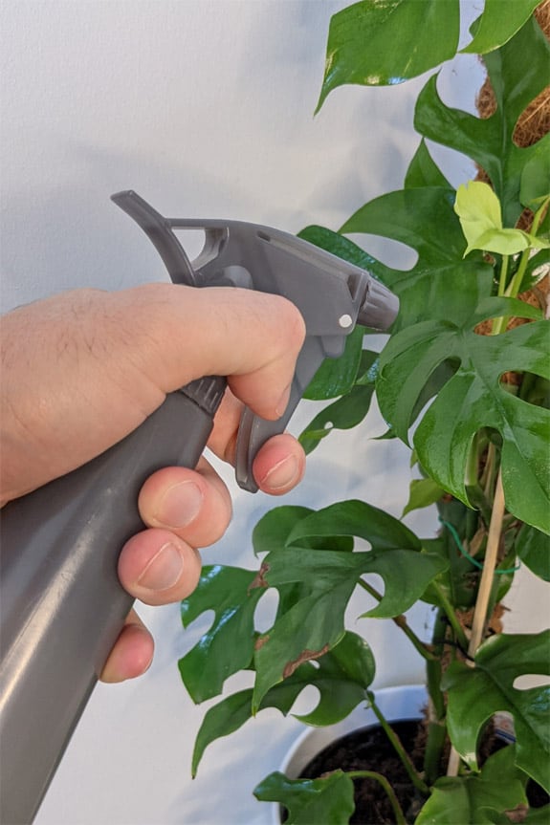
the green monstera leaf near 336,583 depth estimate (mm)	450
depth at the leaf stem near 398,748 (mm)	554
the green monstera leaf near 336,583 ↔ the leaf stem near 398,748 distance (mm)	159
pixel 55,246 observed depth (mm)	450
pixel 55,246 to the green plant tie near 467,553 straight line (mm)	265
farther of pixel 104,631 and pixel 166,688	pixel 166,688
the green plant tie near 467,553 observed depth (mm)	516
